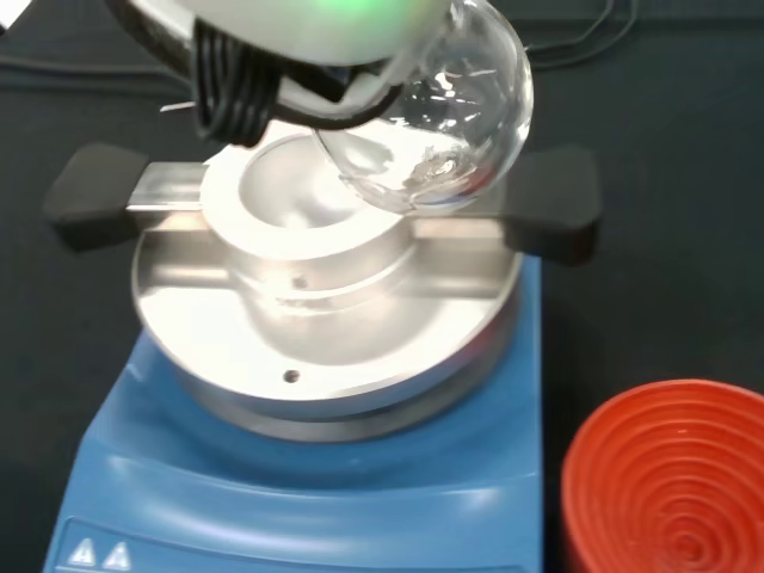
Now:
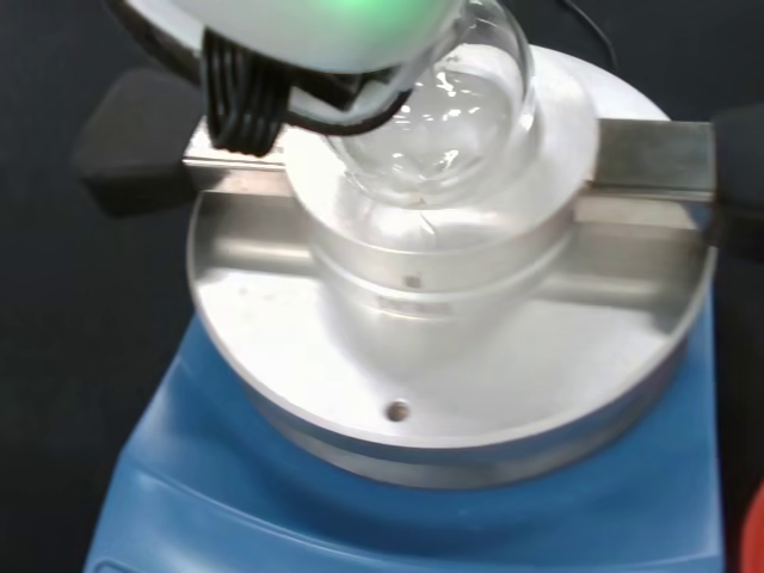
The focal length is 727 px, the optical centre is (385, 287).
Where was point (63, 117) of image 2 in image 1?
[26, 189]
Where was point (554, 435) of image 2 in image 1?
[407, 387]
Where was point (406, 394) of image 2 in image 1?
[298, 365]
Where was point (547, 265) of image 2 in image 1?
[399, 269]
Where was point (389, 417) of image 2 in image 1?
[287, 380]
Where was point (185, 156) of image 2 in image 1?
[129, 204]
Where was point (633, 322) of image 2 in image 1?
[465, 307]
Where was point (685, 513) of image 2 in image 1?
[513, 446]
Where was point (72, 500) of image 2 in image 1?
[41, 500]
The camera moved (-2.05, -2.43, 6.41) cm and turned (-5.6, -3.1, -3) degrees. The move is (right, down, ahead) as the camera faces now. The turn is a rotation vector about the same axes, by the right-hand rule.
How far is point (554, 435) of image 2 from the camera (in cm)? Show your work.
In image 1: (407, 387)
Lens distortion: small
Corrected for the turn = (407, 387) rotated by (5.6, 3.1, 3) degrees = (443, 318)
Shift in y = 318 − 435 = -117 px
Pixels from centre = 318 − 287 = 31 px
Depth = (focal length × move down − pixels from centre × move ahead) ÷ shift = (727 × (-2.43) − 31 × 6.41) ÷ (-117) = (-1766.61 − 198.71) ÷ (-117) = -1965.32 ÷ (-117) = 16.8 cm
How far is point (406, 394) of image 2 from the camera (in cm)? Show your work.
In image 1: (298, 365)
Lens distortion: small
Corrected for the turn = (298, 365) rotated by (5.6, 3.1, 3) degrees = (336, 290)
Shift in y = 290 − 394 = -104 px
Pixels from centre = 290 − 287 = 3 px
Depth = (focal length × move down − pixels from centre × move ahead) ÷ shift = (727 × (-2.43) − 3 × 6.41) ÷ (-104) = (-1766.61 − 19.23) ÷ (-104) = -1785.84 ÷ (-104) = 17.2 cm
